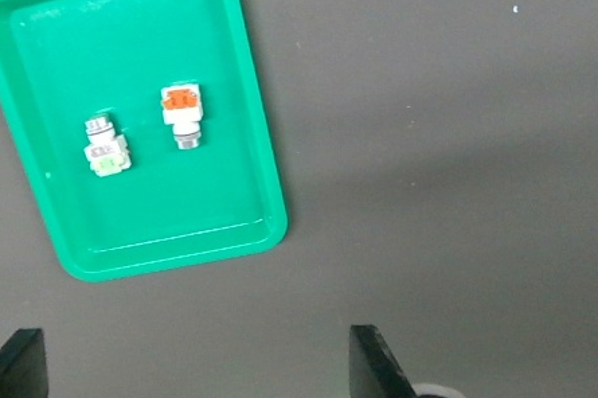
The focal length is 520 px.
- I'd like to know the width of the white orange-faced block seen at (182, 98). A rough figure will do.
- 4 cm
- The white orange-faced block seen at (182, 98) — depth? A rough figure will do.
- 52 cm
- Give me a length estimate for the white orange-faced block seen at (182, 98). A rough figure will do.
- 7 cm
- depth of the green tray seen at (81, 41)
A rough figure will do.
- 54 cm
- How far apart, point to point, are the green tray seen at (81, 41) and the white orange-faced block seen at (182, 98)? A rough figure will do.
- 12 cm
